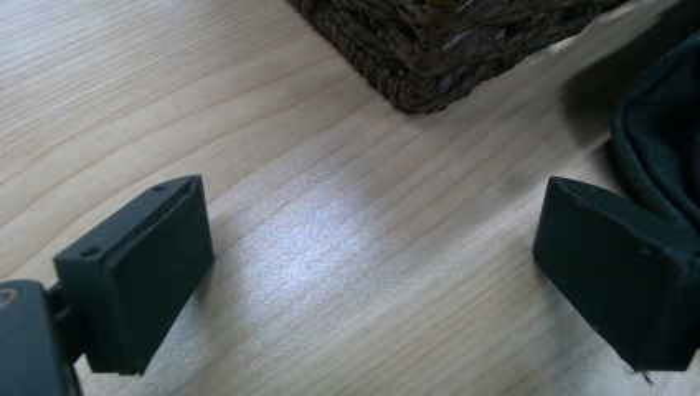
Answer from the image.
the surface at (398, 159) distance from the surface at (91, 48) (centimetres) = 11.6
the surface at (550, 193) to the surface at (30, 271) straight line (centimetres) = 13.5
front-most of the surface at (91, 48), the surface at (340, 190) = surface at (340, 190)
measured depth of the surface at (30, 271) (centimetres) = 9.6
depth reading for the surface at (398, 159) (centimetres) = 11.1
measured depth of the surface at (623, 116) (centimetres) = 10.2
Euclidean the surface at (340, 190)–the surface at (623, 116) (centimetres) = 8.4
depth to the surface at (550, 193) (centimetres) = 8.2
